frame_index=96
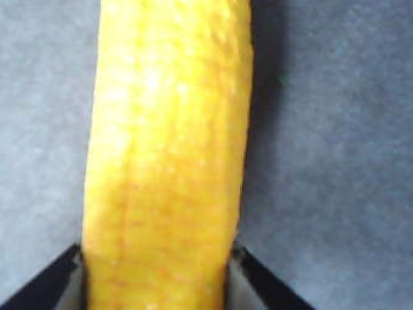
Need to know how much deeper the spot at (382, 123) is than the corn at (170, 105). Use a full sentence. Along the depth axis, the spot at (382, 123) lies beyond the corn at (170, 105) by 3.6cm.
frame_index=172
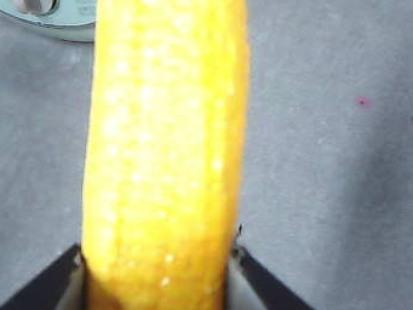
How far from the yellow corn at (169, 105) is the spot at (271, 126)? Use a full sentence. distance from the spot at (271, 126) to the yellow corn at (169, 105) is roughly 29.7cm
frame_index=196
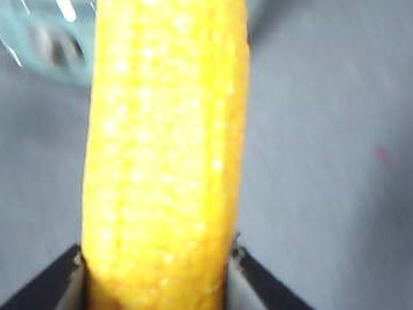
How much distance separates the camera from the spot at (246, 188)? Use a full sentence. Seen from the camera, the spot at (246, 188) lies at a depth of 41.0cm.
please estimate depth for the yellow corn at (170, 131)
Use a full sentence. The yellow corn at (170, 131) has a depth from the camera of 11.2cm.
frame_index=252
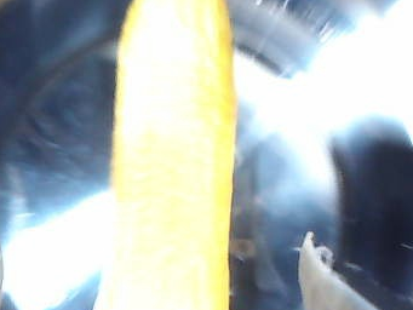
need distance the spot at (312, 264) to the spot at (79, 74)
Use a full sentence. A straight line from the spot at (312, 264) to the spot at (79, 74) would be 13.7cm long.
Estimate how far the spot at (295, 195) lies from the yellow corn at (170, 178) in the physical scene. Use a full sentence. The yellow corn at (170, 178) and the spot at (295, 195) are 6.8cm apart.
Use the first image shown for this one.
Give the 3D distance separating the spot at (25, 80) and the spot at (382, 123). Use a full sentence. Going straight from the spot at (25, 80) to the spot at (382, 123) covers 9.8cm.
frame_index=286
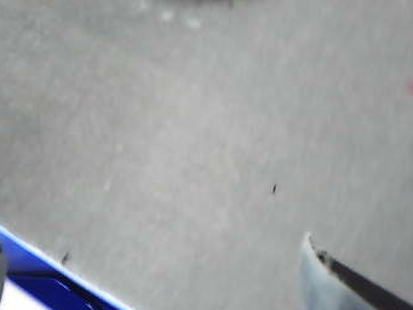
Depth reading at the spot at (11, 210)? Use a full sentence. The camera sees the spot at (11, 210) at a depth of 40.7cm.
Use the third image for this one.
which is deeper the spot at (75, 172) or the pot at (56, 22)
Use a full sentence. Between the spot at (75, 172) and the pot at (56, 22), the one lying at greater depth is the spot at (75, 172).
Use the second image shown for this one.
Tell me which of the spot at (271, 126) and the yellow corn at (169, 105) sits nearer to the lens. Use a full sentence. Measured from the camera, the closer of the spot at (271, 126) and the yellow corn at (169, 105) is the yellow corn at (169, 105).
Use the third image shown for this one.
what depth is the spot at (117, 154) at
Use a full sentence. Looking through the camera, the spot at (117, 154) is about 11.3cm away.
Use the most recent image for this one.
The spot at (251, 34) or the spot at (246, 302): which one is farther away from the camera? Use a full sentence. Looking at the spot at (251, 34) and the spot at (246, 302), the one further back is the spot at (251, 34).
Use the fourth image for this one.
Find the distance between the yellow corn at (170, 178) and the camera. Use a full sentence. Measured from the camera, the yellow corn at (170, 178) is 16.9cm away.
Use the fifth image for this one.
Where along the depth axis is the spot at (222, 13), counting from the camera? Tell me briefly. From the lens, the spot at (222, 13) is about 45.8cm away.
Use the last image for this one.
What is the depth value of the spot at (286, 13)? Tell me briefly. The camera depth at the spot at (286, 13) is 45.5cm.
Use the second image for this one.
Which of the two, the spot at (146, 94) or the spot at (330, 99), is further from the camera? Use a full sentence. Between the spot at (146, 94) and the spot at (330, 99), the more distant from the lens is the spot at (330, 99).
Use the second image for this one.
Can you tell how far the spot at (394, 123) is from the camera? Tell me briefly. From the lens, the spot at (394, 123) is about 40.0cm away.
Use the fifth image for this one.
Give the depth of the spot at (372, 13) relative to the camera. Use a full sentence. Judging by eye, the spot at (372, 13) is 45.0cm from the camera.
